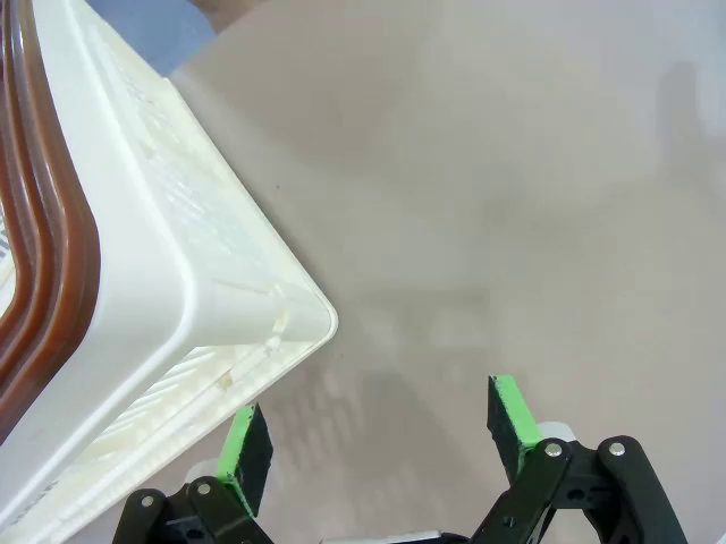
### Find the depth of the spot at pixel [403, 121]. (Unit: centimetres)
26.5 cm

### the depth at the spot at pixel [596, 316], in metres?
0.236 m

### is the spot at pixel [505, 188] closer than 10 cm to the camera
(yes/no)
No

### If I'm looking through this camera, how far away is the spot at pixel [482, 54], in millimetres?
272 mm

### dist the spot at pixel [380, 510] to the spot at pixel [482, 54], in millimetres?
327 mm

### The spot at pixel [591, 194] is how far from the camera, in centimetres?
25.0 cm

